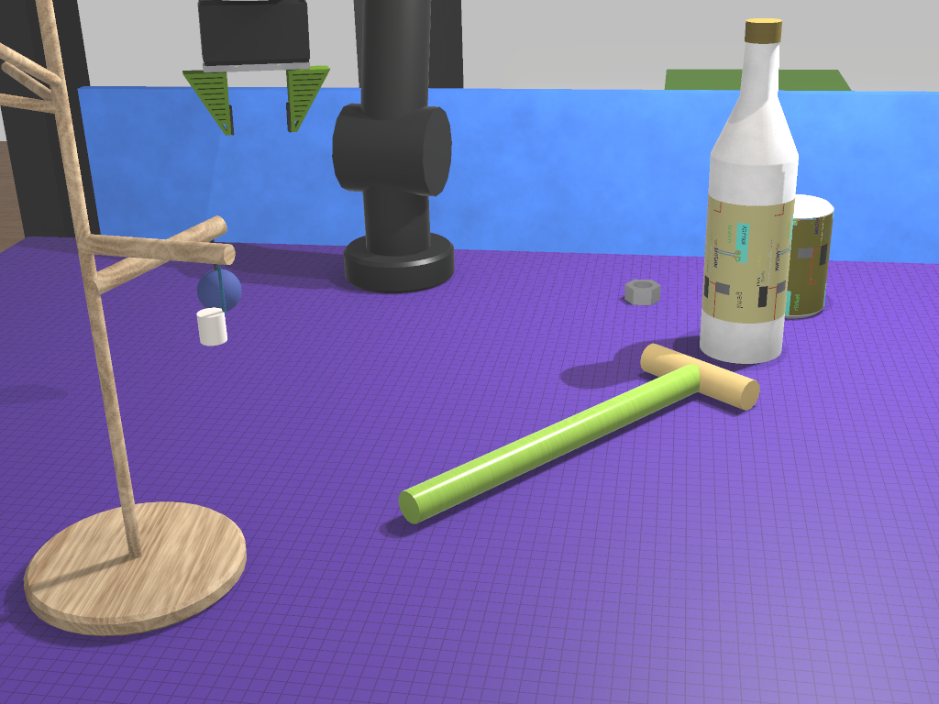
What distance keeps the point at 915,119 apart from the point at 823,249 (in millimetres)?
412

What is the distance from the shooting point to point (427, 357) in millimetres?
1096

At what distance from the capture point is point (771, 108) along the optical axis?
39.04 inches

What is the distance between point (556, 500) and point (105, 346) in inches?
13.31

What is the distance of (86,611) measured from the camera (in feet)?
2.353

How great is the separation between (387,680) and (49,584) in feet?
0.780

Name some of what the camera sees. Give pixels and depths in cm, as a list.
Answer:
- bottle (750, 214): 100.9 cm
- hammer (581, 429): 91.0 cm

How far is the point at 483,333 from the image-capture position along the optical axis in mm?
1149

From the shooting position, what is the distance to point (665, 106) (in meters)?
1.486

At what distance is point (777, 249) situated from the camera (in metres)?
1.025

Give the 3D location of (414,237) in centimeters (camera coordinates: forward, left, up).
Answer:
(126.3, 5.9, 12.4)

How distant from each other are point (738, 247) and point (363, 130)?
0.422 metres

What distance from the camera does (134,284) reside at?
1.307 metres

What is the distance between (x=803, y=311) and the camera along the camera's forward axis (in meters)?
1.156

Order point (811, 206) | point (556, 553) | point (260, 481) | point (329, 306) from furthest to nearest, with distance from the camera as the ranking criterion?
point (329, 306) → point (811, 206) → point (260, 481) → point (556, 553)

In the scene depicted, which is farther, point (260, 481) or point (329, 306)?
point (329, 306)

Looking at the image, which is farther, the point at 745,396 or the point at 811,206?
the point at 811,206

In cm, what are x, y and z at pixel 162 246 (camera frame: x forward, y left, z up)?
(66.1, 17.5, 6.0)
